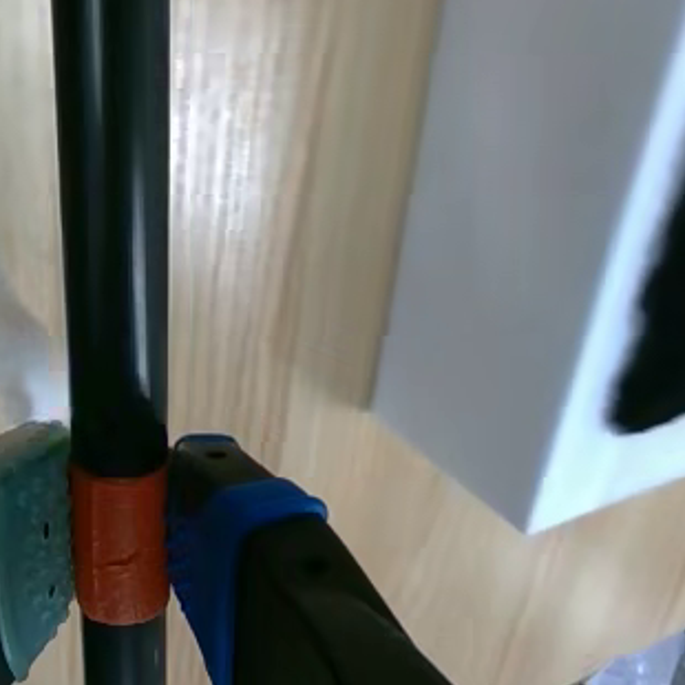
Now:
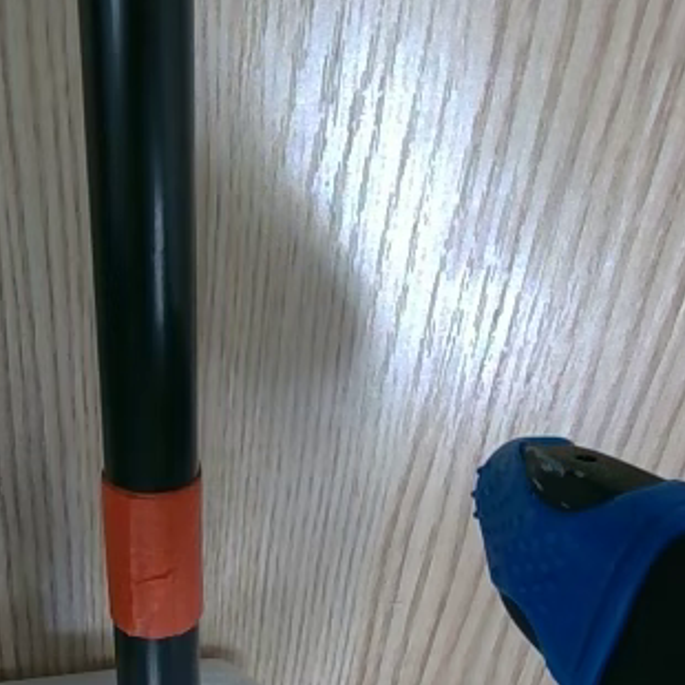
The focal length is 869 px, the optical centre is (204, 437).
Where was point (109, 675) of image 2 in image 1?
out of view
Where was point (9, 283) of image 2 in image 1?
out of view
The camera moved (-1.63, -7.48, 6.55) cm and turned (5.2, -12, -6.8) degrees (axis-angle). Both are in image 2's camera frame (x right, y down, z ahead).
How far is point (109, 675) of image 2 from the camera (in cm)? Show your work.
Same point in image 1: out of view, so can't triangulate
Depth by eye ~ 15.1 cm
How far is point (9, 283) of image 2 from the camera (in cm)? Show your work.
Same point in image 1: out of view, so can't triangulate
Depth by eye ~ 11.4 cm
